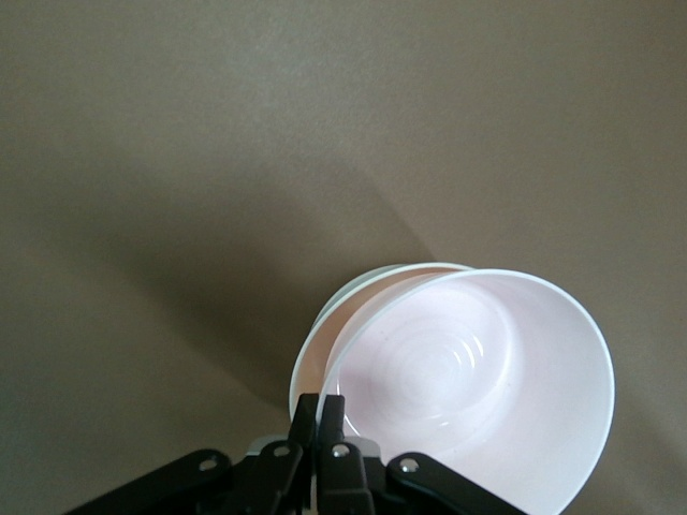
The spot at (x=596, y=386) is at a depth of 6.5 inches.
Measured in 3D, the distance from the spot at (x=557, y=313) to the spot at (x=456, y=274) is 2.0 inches.
The straight-line distance between the spot at (x=258, y=290) and the spot at (x=291, y=17) is 4.9 inches.
Relative to the camera, the spot at (x=557, y=313) sits at a depth of 6.6 inches.
The z-distance from the camera to the spot at (x=165, y=469) is 4.2 inches.
